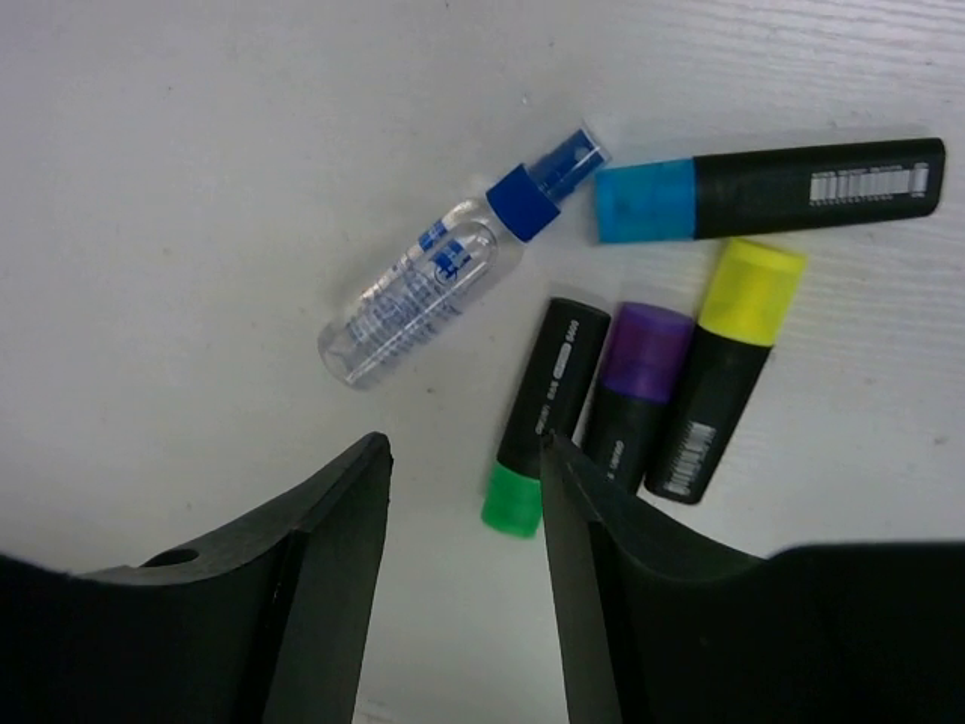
- Would you mind estimating how wide the blue cap near (644, 202) is, in m?
- 0.032m.
- How far into the scene is the blue cap near (644, 202), counting from the camera, in m?
- 0.196m.
- Which lies at the greater depth: the marker near (789, 189) or the green highlighter near (567, 347)?
- The green highlighter.
- What's the as-the-crow-flies distance from the marker near (789, 189) to the blue cap near (644, 202), in m?
- 0.044m.
